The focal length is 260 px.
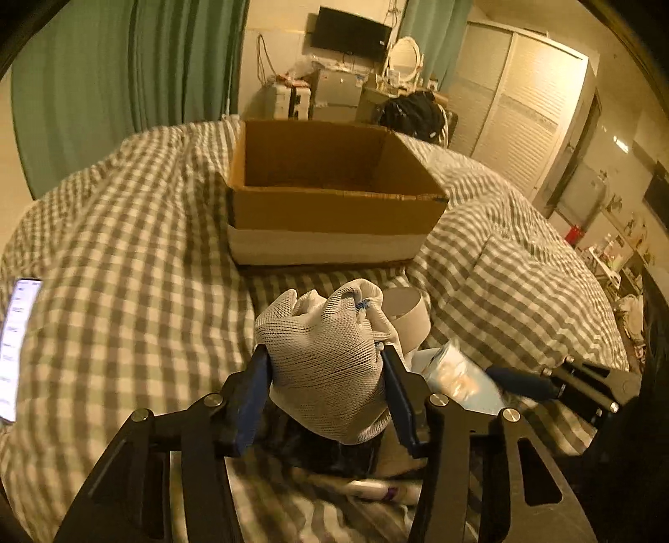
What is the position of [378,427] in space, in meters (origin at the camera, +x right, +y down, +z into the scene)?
(0.024, 0.064, 0.102)

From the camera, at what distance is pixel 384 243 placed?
263 mm

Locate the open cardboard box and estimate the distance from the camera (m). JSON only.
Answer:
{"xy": [335, 209], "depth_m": 0.212}

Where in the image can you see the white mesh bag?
(326,359)

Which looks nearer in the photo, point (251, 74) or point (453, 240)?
point (453, 240)

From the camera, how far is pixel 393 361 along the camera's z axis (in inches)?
3.81

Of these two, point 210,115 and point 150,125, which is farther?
point 210,115

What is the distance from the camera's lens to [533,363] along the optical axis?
0.503ft

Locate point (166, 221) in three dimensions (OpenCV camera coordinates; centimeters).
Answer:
(-15.6, -6.3, 21.3)

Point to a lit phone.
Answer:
[16,345]

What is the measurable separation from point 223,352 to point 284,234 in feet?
0.374

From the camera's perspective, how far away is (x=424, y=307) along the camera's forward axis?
206 millimetres

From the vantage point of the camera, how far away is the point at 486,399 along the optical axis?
12.7cm

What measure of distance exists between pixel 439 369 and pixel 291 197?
16.4 cm

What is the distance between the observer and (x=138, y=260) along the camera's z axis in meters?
0.164

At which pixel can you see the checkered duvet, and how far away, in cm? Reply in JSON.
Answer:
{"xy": [126, 259], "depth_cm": 15.5}

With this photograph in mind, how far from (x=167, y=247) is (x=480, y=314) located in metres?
0.300

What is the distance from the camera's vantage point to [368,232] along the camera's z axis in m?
0.243

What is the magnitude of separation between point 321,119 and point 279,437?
212.6 cm

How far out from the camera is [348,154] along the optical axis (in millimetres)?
356

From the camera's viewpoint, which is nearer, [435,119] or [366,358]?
[366,358]
